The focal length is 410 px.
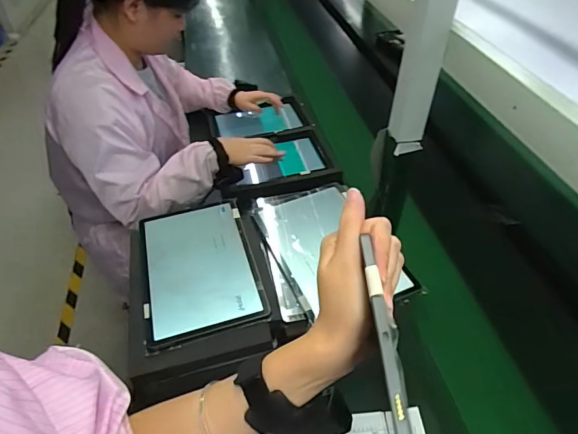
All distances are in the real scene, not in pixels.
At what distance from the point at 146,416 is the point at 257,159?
629 mm

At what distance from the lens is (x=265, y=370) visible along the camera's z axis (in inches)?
11.98

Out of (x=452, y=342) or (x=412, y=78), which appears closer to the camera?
(x=412, y=78)

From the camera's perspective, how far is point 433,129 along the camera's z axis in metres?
1.10

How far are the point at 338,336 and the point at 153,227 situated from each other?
1.644 ft

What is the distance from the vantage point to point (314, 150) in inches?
46.43

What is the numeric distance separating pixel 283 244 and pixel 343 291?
1.215 feet

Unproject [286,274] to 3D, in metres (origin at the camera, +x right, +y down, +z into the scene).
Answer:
(-0.004, 0.085, 0.613)

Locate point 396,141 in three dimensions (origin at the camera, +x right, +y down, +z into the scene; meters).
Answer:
(0.166, -0.116, 0.636)

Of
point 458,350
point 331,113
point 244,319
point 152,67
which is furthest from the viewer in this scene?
point 331,113

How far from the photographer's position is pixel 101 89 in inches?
33.57

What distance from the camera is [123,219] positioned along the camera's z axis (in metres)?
0.89

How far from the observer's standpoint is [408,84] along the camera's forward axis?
0.61 m

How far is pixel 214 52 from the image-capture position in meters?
1.87

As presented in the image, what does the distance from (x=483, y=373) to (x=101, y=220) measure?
3.047 ft

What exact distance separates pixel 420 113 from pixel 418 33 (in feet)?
0.37

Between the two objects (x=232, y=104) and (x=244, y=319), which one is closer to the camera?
(x=244, y=319)

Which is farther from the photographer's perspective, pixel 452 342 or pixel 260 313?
pixel 452 342

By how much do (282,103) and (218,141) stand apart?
1.396 ft

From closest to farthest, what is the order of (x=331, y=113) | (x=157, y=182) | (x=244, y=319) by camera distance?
(x=244, y=319) < (x=157, y=182) < (x=331, y=113)

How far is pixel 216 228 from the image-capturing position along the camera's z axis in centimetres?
69.5

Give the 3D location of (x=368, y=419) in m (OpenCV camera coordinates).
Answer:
(0.119, 0.304, 0.619)

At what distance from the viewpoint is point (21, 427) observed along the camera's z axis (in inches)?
8.83
